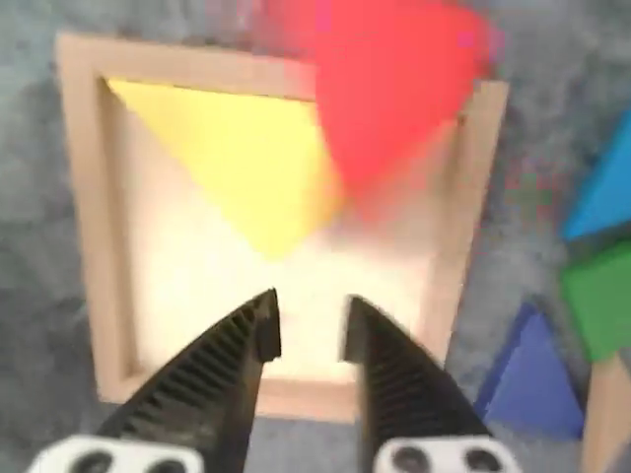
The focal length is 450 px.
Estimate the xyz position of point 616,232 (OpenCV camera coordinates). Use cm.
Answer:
(9.6, 0.0, 14.1)

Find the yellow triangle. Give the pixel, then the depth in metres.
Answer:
(238, 159), 0.128 metres

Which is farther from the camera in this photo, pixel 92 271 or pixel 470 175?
pixel 92 271

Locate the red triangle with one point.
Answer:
[389,89]

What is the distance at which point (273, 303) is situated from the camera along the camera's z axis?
0.394 feet

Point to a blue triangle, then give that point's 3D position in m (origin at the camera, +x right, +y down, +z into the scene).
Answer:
[532, 385], at (0.077, 0.053, 0.155)

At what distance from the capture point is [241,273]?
5.76 inches

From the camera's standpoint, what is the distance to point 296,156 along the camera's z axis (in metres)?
0.13

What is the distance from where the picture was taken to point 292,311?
6.00 inches

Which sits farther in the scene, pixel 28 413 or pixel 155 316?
pixel 28 413

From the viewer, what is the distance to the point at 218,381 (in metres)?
0.09

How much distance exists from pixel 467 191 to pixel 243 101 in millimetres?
68

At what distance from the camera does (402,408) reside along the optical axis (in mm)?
86

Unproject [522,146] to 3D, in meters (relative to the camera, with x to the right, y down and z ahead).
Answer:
(0.062, -0.025, 0.131)

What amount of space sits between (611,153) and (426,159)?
0.165ft

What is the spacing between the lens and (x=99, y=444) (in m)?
0.07

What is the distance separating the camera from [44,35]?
12.9cm

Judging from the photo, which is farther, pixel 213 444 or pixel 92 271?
pixel 92 271

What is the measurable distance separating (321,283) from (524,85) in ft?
0.27

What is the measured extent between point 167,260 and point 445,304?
0.09 metres
